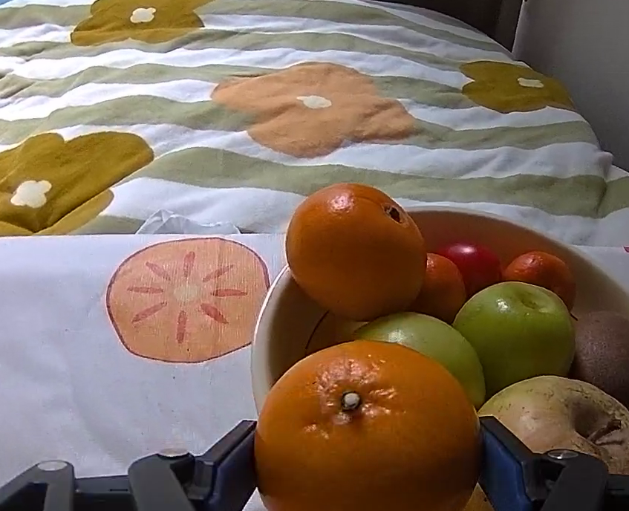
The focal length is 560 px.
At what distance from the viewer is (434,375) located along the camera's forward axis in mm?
130

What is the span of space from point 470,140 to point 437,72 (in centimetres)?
23.1

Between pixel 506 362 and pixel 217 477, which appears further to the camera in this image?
pixel 506 362

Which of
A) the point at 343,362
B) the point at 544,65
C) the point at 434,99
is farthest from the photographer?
the point at 544,65

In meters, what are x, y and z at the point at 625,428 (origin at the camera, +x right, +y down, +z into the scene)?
(0.104, 0.057, 0.158)

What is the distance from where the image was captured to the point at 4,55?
0.88m

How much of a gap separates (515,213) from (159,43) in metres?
0.68

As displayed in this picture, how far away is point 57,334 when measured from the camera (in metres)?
0.24

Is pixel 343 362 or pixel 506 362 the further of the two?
pixel 506 362

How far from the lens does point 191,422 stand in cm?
21.7

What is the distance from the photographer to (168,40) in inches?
36.75

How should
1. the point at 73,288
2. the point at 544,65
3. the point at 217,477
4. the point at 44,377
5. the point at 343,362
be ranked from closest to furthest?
1. the point at 217,477
2. the point at 343,362
3. the point at 44,377
4. the point at 73,288
5. the point at 544,65

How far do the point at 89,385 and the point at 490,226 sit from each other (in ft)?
0.70

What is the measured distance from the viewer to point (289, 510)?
0.395 ft

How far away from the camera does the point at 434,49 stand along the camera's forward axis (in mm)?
1027

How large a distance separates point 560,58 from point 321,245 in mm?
1211

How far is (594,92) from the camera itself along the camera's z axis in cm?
105.9

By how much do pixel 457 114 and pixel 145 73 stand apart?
50.1 centimetres

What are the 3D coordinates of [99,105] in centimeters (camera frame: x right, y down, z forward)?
(-30.8, -21.7, 73.2)

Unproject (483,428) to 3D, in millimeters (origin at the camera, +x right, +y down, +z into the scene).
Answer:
(41, 42, 127)

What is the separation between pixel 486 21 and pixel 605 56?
44.0 centimetres

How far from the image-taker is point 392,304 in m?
0.21

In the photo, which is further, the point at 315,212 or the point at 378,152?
the point at 378,152
